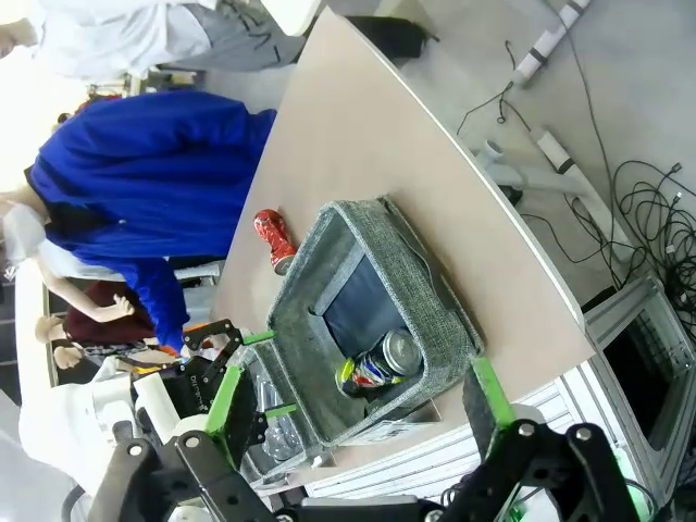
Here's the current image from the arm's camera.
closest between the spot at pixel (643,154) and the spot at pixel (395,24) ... The spot at pixel (643,154).
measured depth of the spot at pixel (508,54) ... 119.9 cm.
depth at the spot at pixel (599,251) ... 104.8 cm.
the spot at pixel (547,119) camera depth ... 113.2 cm.
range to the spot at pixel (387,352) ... 45.2 cm.
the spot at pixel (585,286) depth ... 110.2 cm.
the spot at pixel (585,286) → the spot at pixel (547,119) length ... 56.2 cm.
